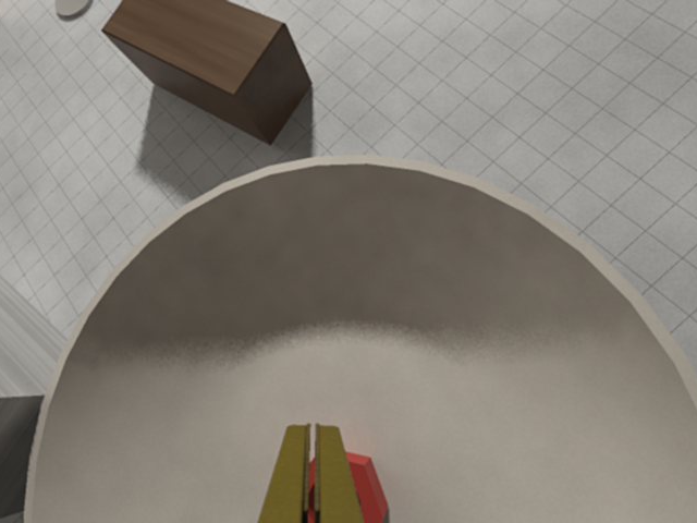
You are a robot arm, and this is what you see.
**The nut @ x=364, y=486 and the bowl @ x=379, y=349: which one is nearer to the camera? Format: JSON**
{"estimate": "nut"}

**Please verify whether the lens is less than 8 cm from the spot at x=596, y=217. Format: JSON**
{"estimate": false}

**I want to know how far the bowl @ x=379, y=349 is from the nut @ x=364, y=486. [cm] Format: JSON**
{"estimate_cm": 4.3}

